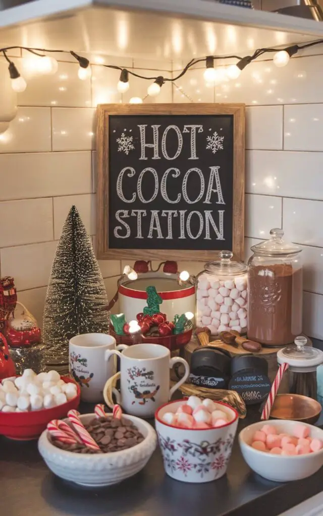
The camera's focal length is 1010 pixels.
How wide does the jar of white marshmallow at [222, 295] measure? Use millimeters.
Around 92 mm, I'd say.
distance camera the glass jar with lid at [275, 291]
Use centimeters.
Estimated at 177.9 cm.
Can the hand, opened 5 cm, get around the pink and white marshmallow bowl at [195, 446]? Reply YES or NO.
NO
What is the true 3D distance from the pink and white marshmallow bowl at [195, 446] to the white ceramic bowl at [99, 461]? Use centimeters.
Just about 13.8 cm.
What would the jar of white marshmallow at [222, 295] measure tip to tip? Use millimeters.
156 mm, roughly.
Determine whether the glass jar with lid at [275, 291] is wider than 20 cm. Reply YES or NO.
NO
